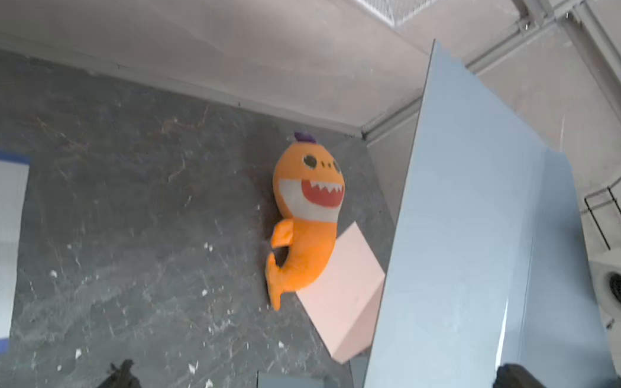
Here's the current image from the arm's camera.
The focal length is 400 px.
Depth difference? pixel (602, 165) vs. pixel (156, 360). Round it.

Around 11 inches

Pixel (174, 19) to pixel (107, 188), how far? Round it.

Around 8 inches

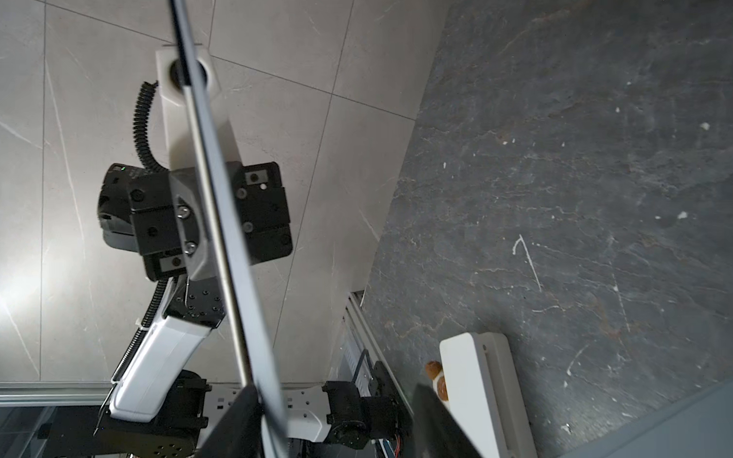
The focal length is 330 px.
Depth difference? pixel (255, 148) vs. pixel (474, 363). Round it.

Around 10 inches

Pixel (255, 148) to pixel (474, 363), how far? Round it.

Around 21 inches

